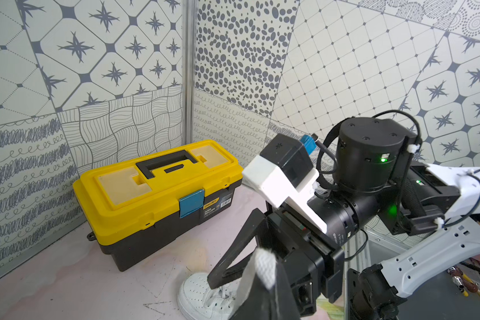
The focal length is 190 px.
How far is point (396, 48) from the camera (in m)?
0.48
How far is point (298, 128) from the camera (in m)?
0.67
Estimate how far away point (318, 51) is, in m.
0.54
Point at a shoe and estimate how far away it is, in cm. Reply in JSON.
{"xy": [205, 303], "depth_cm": 37.8}
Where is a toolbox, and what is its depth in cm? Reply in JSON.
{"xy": [145, 197], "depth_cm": 39.5}
